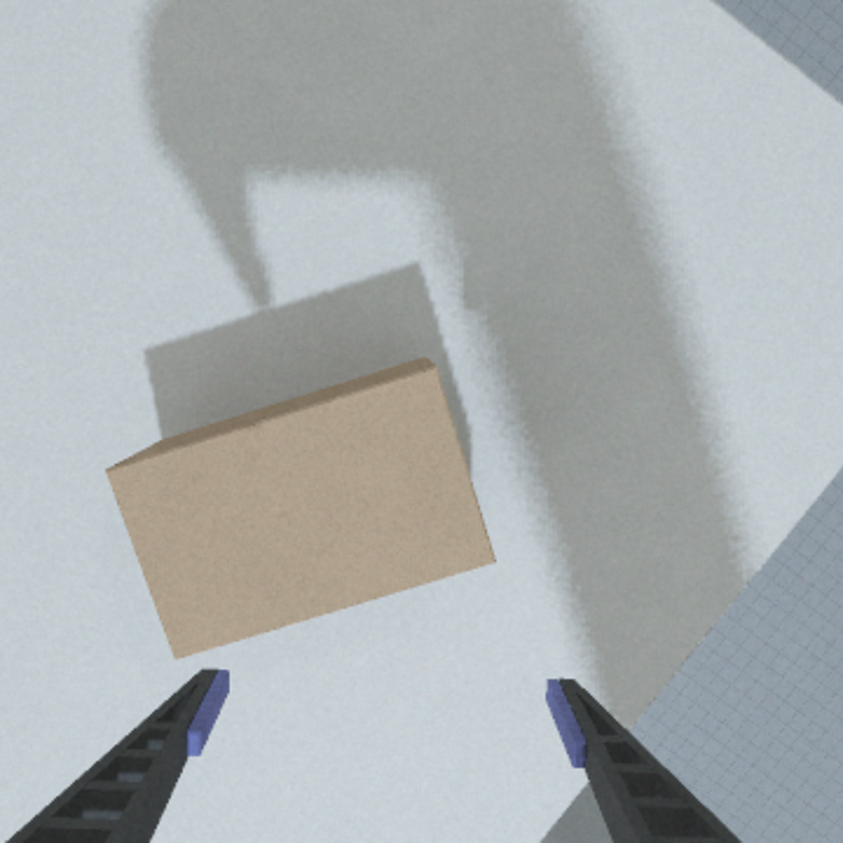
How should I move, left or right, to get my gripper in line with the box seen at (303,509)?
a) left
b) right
a) left
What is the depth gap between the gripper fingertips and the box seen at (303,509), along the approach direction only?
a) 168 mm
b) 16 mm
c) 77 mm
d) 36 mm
c) 77 mm
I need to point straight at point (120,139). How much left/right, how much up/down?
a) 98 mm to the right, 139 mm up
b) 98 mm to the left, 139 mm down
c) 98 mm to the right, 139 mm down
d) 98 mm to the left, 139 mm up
d) 98 mm to the left, 139 mm up
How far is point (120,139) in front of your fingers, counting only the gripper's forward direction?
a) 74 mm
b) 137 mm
b) 137 mm
